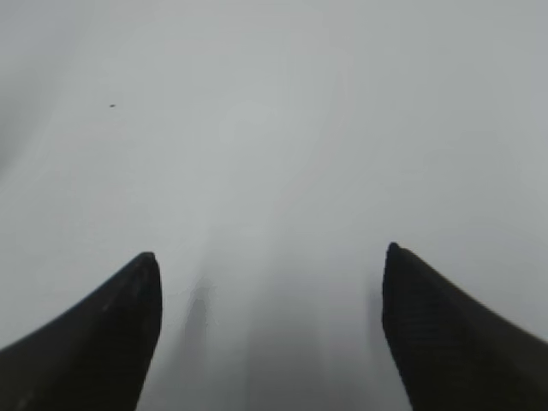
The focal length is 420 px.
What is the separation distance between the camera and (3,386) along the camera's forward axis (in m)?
0.062

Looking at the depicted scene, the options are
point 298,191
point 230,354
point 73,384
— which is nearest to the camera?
point 73,384

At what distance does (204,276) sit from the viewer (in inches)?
6.52

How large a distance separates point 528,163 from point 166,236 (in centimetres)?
16.0

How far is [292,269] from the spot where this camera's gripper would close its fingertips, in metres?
0.043

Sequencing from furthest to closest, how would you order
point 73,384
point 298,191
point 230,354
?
point 298,191 → point 230,354 → point 73,384

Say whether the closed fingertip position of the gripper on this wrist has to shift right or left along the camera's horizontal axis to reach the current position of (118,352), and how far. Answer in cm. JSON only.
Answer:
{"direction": "left", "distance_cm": 3.3}

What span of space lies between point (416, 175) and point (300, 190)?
2.04 inches

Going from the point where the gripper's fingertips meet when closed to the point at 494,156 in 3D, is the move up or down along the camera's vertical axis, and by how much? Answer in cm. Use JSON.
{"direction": "up", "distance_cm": 4.1}

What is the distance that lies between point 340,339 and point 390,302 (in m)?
0.037

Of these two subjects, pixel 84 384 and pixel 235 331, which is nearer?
pixel 84 384

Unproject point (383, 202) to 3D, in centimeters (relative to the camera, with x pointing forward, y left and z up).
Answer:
(18.0, -4.6, -0.5)

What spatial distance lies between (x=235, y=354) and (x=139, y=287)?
0.057 m

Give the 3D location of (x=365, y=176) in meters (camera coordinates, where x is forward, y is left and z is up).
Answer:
(0.191, -0.040, 0.006)

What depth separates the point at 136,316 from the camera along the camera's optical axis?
10.0cm

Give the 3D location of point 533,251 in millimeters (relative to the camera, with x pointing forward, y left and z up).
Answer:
(157, -95, -23)

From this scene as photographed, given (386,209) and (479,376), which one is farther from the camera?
(386,209)

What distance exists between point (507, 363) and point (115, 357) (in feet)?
0.245

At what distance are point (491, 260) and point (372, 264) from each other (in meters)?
0.043

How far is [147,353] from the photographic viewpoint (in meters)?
0.109

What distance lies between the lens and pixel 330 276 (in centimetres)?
15.9

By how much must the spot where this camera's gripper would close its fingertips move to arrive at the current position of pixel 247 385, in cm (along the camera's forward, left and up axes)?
(1.7, 0.8, -3.8)

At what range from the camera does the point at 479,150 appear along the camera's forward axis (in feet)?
0.635

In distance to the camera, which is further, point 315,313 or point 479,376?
point 315,313

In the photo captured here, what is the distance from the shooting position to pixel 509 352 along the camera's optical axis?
0.071 meters

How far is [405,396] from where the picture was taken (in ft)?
0.431

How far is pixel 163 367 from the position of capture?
0.475 feet
